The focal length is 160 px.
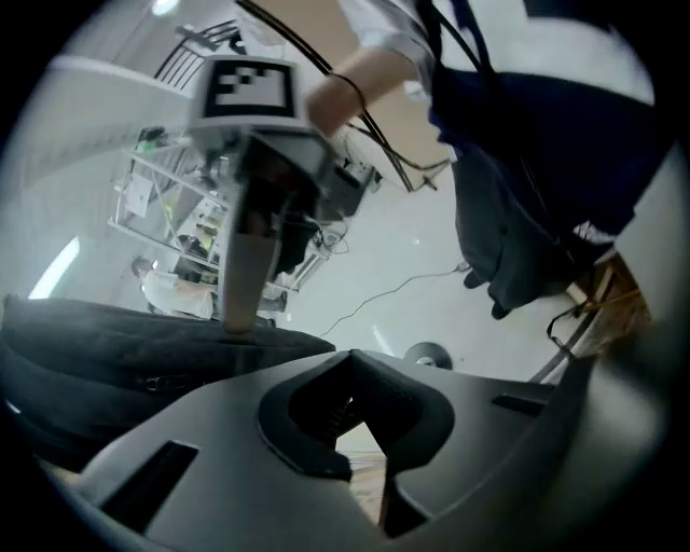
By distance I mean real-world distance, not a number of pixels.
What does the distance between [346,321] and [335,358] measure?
1253mm

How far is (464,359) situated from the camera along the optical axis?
0.727m

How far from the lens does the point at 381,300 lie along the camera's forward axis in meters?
1.174

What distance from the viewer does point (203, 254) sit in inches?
46.59

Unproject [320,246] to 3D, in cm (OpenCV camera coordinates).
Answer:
(-26.5, -28.4, 164.4)

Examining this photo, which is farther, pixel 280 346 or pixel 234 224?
pixel 280 346

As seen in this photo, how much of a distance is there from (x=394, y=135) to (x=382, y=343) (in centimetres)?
138.5

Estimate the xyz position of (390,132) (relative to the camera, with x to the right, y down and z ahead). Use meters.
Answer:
(0.274, -0.878, 0.797)

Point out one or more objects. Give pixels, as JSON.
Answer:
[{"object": "bag", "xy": [140, 346]}]

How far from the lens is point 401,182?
125.1cm

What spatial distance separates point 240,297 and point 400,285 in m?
1.119

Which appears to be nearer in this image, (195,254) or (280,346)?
(280,346)

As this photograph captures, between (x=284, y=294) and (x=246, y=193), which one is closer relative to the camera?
(x=246, y=193)

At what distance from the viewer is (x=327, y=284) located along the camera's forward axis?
5.186 feet

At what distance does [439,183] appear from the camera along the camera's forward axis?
114.9cm

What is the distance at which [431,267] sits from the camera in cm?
101.0

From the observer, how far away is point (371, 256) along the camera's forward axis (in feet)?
4.438

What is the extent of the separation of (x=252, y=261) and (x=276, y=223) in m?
0.027
